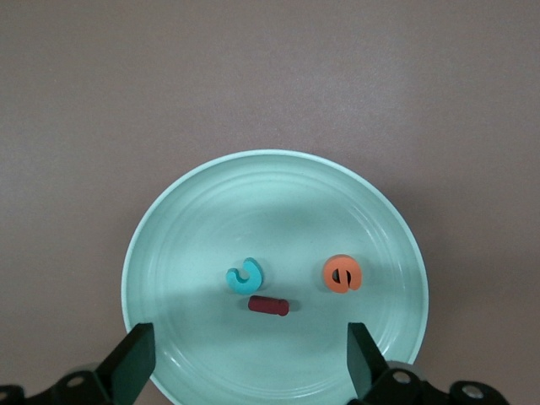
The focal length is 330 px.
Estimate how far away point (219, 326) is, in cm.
23.7
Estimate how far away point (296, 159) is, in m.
0.200
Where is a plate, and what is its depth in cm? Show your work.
Pixel: (289, 210)
Edges: (122, 277), (425, 277)
Apparent size = 425 - 122 = 303 px
Actual size ~ 19.3 cm
Distance from the camera = focal length * actual size / apparent size = 330 * 19.3 / 303 = 21.0 cm
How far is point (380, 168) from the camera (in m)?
0.221
